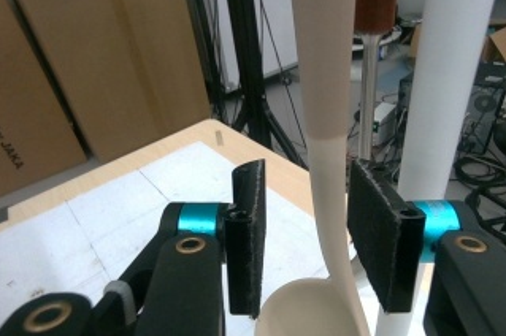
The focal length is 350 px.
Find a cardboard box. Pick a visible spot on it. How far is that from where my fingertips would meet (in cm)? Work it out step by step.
Where the fingertips would meet: pixel (300, 195), depth ≈ 11.2 cm
Cardboard box: pixel (113, 30), depth ≈ 167.9 cm
Forward = object depth − fingertip depth = 167.9 − 11.2 = 156.7 cm
Right of the fingertips ≈ -79.2 cm
Down from the fingertips ≈ -71.3 cm
Distance = √(forward² + right² + down²) = √(156.7² + (-79.2)² + (-71.3)²) = 189.5 cm
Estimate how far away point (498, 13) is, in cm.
258.6
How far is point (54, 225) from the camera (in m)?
0.53
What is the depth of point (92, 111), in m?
1.76
